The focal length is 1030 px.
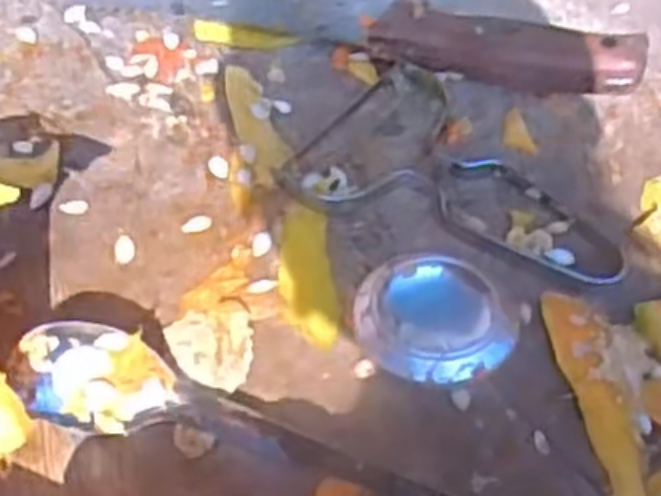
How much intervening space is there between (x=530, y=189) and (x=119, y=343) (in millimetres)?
186

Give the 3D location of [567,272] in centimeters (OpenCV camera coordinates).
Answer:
(9.7, 1.0, 41.6)

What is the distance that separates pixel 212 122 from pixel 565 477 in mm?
223

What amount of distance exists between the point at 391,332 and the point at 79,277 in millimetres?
129

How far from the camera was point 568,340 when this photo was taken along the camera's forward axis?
0.396m

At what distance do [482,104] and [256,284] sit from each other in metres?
0.146

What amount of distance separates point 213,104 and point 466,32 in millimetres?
122

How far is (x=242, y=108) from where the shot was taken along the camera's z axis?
0.472m

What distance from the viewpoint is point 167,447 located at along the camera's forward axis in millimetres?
372

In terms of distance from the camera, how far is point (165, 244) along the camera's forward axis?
0.430 metres

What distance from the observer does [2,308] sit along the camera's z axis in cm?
40.8

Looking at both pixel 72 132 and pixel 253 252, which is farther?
pixel 72 132

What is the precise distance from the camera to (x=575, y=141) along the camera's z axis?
18.39 inches

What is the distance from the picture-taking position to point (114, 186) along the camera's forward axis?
44.8cm

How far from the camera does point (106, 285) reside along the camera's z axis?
416 mm

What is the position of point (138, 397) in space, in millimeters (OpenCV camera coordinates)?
(-70, 55, 379)

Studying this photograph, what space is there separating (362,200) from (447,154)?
0.045m

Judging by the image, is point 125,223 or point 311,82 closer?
point 125,223

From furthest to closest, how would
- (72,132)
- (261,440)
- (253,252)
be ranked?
(72,132), (253,252), (261,440)

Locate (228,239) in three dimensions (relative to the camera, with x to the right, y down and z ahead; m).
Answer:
(-0.043, -0.004, 0.430)

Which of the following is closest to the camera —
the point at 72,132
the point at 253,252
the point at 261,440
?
the point at 261,440

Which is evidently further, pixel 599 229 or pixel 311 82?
pixel 311 82

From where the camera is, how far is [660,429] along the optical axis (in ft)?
1.223
